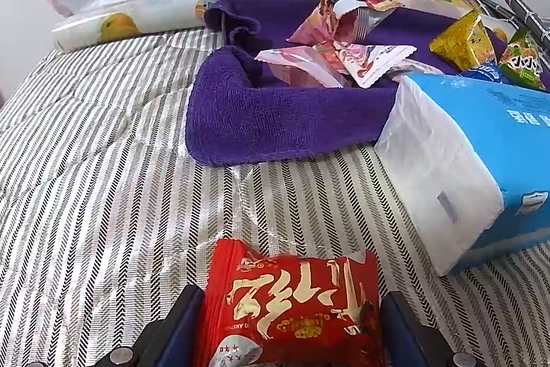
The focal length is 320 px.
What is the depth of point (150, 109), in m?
0.20
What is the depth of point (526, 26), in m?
0.33
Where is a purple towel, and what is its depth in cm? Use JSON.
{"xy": [277, 113], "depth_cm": 15.4}
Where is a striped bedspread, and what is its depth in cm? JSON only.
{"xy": [79, 180], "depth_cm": 15.7}
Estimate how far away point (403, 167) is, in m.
0.16
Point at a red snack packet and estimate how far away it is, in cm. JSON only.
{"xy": [293, 316], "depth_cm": 9.4}
